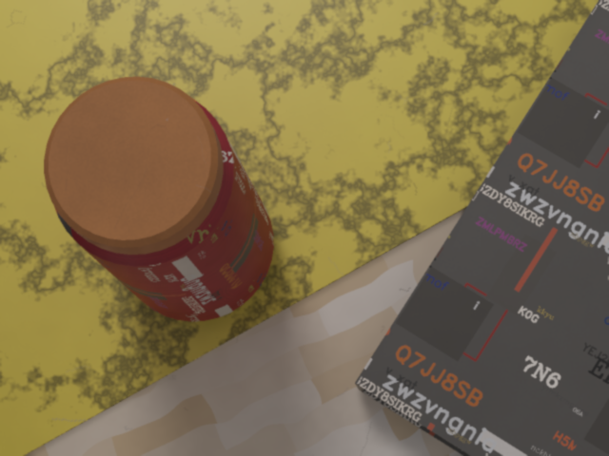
Query: How far is the jar @ x=159, y=198 away from the point at x=217, y=169?
[1] 4.5cm
[2] 2.1cm
Result: [2] 2.1cm
Query: How far is the point at x=596, y=10 away from the point at x=370, y=82?
[1] 13.8cm
[2] 9.3cm
[3] 20.3cm
[4] 6.3cm
Result: [2] 9.3cm
Query: How far is the point at x=157, y=95 away from the point at x=332, y=41?
[1] 10.0cm
[2] 15.8cm
[3] 39.0cm
[4] 24.8cm
Result: [2] 15.8cm
